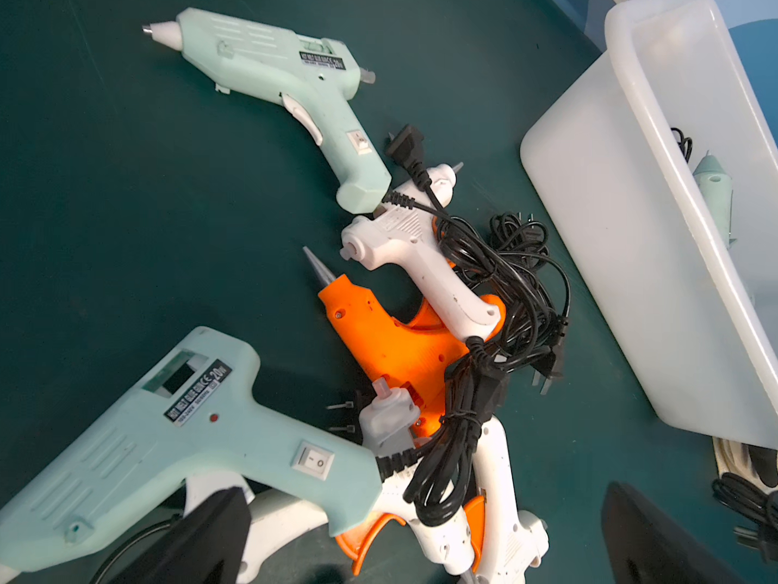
What's the forward offset of the white glue gun at (393, 238) from the fingertips along the tool axis?
A. 7.4 cm
B. 26.6 cm
C. 14.1 cm
Answer:
C
What's the depth of the solid orange glue gun at (404, 354) in this frame?
A. 44.0 cm
B. 92.7 cm
C. 9.9 cm
D. 20.8 cm
Answer:
D
Where is the white glue gun at (393, 238) vertically relative to where my hand is pointing, in the wrist camera image?
Answer:
Up: 1.3 cm
Determine whether the gripper is lined up with the solid orange glue gun at (404, 354) to a tolerance of 3 cm.
A. Yes
B. No
Answer:
B
